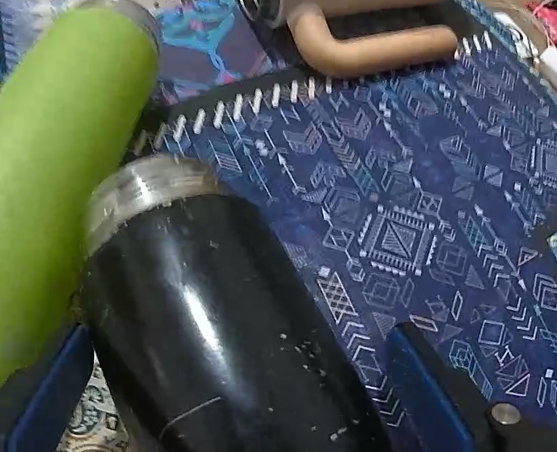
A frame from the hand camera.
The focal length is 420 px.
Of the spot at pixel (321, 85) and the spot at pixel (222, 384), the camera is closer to the spot at pixel (222, 384).
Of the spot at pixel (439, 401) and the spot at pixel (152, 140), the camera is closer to the spot at pixel (439, 401).
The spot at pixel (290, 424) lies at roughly 7.7cm from the camera.
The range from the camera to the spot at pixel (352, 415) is 8.3cm.
